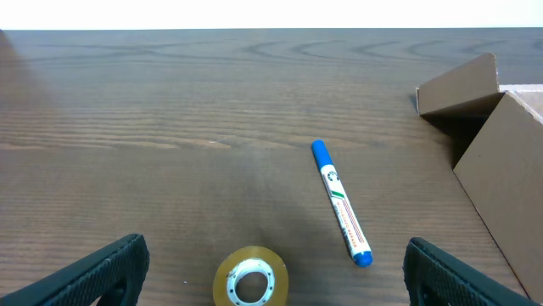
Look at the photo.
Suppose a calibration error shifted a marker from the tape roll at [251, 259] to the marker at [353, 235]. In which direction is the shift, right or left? right
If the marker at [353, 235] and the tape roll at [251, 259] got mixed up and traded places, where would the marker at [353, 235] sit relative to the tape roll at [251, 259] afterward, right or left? left
